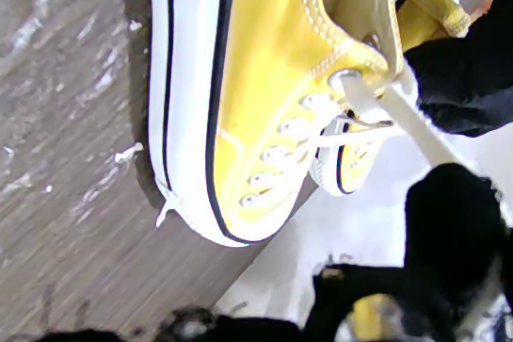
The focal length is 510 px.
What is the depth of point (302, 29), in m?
0.162
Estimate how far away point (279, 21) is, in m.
0.163
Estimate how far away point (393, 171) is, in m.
0.594
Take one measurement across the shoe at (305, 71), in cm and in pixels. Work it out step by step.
True size ≈ 9.2 cm
Edge pixels: (150, 74), (407, 70)
Size in the image = √((407 − 150)² + (74 − 70)²) = 257 px
